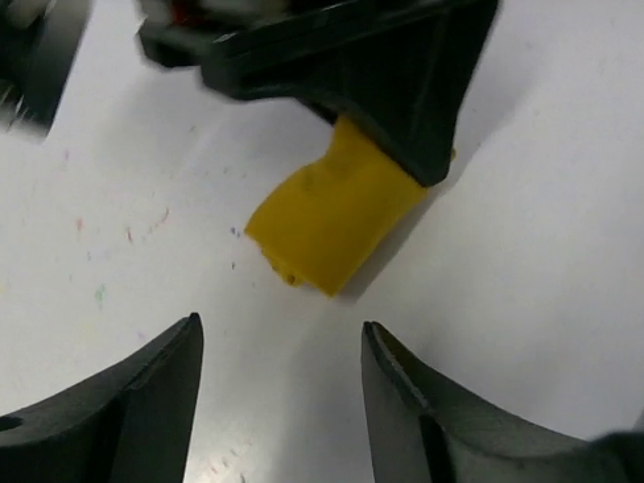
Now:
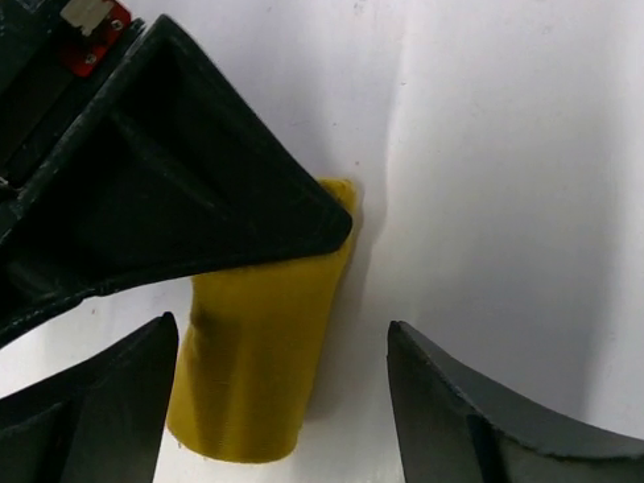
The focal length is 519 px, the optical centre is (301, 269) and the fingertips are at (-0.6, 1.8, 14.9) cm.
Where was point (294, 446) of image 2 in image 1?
[335, 292]
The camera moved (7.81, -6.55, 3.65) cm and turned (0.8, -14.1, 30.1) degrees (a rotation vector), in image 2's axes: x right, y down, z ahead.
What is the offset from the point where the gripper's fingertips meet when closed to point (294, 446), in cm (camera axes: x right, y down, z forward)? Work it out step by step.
In image 1: (335, 292)
Lens distortion: small
Corrected for the turn = (335, 292) rotated by (-0.8, 14.1, -30.1) degrees = (472, 245)
Parallax in y = 245 − 446 = -201 px
Pixels from centre = 245 − 269 = -24 px
Depth = (focal length × move down − pixels from centre × move ahead) ÷ parallax = (519 × (-6.55) − (-24) × 3.65) ÷ (-201) = (-3399.45 − (-87.6)) ÷ (-201) = -3311.85 ÷ (-201) = 16.5 cm
Right of the camera = (x − centre x) × depth ÷ focal length = (294 − 301) × 16.5 ÷ 519 = -0.2 cm
Down from the camera = (y − centre y) × depth ÷ focal length = (446 − 269) × 16.5 ÷ 519 = 5.6 cm
From the fingertips = (right, down, depth) − fingertips = (-0.2, 5.6, 16.5) − (-0.6, 1.8, 14.9) = (0.4, 3.8, 1.6) cm
Between the fingers? no
